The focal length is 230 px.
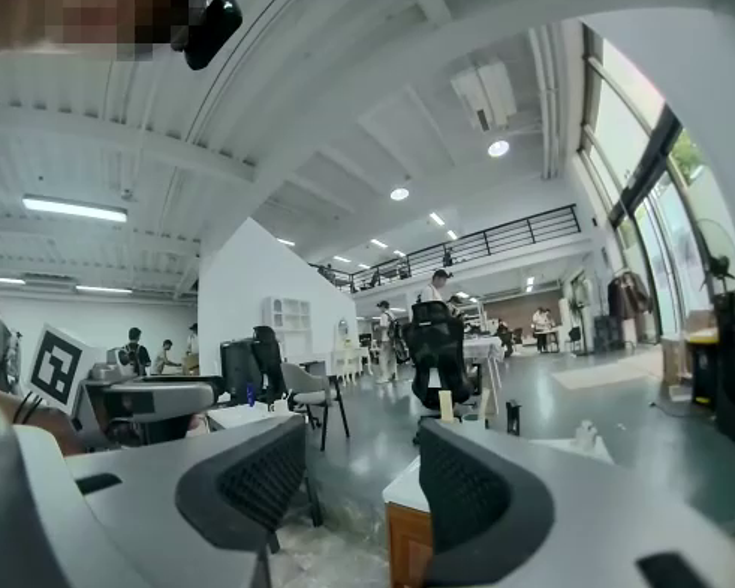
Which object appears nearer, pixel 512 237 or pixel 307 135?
pixel 307 135

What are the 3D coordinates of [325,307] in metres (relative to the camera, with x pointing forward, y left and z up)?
(5.307, 0.998, -0.316)

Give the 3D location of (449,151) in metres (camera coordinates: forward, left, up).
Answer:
(5.583, -2.271, 3.923)

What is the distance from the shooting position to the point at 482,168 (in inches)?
224.20

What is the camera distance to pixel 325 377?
1.741m

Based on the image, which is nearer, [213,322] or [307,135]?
[307,135]

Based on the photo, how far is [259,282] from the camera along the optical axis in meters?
3.917

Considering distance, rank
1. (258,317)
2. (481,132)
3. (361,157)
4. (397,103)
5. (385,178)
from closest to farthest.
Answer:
(258,317) < (397,103) < (481,132) < (361,157) < (385,178)

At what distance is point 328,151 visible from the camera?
562.2 centimetres

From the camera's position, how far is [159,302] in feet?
13.281

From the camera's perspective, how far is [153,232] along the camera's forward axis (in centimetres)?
235.8

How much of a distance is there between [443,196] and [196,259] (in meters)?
6.477

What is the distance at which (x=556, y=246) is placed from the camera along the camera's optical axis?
4599mm

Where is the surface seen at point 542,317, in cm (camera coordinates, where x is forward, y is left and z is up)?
(587.4, -527.2, -63.0)

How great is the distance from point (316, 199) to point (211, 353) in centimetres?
633.1

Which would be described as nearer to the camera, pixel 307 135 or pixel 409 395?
pixel 307 135

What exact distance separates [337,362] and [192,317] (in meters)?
3.740

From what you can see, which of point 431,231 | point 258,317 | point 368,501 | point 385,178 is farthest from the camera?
point 431,231

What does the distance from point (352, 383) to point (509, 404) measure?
4396mm

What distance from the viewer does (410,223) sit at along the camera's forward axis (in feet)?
25.678

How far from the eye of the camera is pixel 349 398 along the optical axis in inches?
133.02

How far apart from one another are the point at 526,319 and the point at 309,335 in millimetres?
6494

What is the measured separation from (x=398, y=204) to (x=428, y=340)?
6.564m
